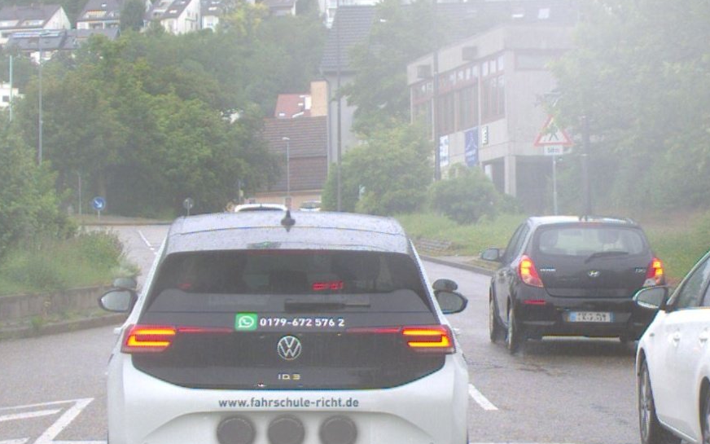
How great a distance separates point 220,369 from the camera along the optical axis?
500 inches

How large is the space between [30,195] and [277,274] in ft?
72.7

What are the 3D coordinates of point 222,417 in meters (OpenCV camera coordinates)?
(-0.60, 0.88, 12.66)

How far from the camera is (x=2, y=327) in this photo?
101ft

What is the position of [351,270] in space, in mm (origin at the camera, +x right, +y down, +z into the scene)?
(-16, 220, 12883)

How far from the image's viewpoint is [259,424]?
1262 cm

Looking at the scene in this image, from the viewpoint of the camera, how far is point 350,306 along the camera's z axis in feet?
41.8

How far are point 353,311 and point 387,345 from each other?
22 cm

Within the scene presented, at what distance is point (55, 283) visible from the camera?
3395cm

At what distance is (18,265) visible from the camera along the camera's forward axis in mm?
34749

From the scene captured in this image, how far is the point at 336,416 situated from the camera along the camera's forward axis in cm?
1262

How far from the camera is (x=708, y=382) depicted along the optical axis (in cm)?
1625

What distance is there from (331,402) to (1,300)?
19.5 meters

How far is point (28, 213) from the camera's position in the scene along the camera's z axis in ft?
114

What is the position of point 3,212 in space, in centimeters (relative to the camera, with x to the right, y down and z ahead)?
(-394, -11, 3127)

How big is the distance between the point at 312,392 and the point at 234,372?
37 cm

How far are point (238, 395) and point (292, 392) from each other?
0.87 feet

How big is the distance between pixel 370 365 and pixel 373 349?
10cm
